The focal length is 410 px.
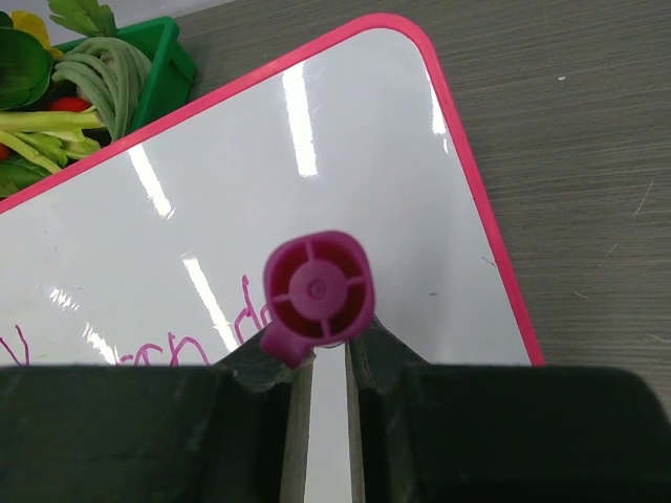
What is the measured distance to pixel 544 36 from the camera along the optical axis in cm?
34.7

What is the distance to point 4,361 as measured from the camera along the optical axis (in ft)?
0.815

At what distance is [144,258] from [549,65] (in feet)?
1.120

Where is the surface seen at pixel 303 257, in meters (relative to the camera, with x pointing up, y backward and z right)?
(-0.001, -0.068, -0.006)

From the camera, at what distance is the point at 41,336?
0.791 ft

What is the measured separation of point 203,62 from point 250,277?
0.397m

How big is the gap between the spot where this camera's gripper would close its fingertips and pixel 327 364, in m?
0.056

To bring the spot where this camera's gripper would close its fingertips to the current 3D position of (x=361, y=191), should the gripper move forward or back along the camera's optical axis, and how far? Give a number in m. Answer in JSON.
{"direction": "forward", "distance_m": 0.034}

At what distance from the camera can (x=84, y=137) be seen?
1.283 ft

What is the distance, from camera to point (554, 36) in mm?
344

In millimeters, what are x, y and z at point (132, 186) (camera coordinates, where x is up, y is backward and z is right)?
(32, -202, -101)

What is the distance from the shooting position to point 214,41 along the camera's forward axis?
0.500 meters

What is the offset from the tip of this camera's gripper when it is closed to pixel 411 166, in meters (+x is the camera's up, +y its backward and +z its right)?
(0.055, -0.028, 0.035)

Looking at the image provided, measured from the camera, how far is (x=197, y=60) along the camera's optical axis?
0.498m

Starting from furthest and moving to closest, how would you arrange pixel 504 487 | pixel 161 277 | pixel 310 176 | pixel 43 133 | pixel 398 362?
pixel 43 133 → pixel 161 277 → pixel 310 176 → pixel 398 362 → pixel 504 487

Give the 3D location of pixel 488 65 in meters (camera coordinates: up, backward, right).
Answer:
(0.162, -0.356, 0.132)

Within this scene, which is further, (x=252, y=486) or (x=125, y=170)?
(x=125, y=170)

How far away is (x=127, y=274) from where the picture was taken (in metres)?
0.213

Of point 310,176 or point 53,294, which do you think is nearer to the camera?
point 310,176

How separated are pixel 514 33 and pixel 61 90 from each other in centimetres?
44.7

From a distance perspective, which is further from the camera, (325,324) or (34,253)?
(34,253)

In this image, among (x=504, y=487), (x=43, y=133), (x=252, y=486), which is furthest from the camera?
(x=43, y=133)

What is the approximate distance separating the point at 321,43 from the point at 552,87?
0.241 meters

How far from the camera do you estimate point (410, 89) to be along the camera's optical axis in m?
0.172

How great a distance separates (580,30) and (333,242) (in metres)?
0.384

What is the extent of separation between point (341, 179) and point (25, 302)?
0.199m

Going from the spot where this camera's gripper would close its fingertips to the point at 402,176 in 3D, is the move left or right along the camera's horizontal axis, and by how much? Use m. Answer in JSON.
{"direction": "right", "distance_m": 0.031}
